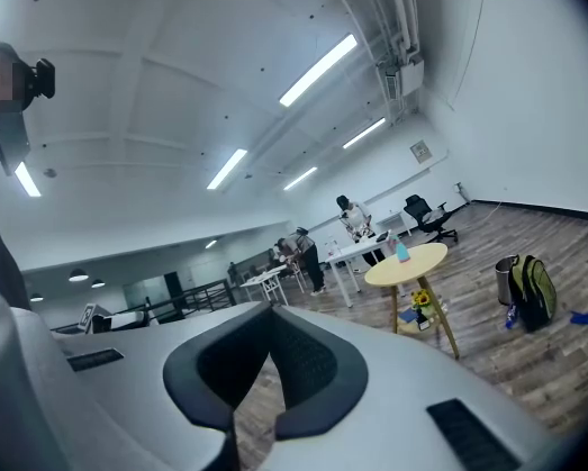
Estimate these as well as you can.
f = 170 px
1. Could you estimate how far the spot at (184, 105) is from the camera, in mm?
2132 millimeters
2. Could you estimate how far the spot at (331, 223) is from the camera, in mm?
7027 millimeters
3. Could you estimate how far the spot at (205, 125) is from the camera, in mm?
2785 millimeters
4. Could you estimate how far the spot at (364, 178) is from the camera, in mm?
5885 millimeters
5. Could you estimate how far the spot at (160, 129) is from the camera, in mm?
2317 millimeters
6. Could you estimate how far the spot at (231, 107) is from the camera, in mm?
2661 millimeters
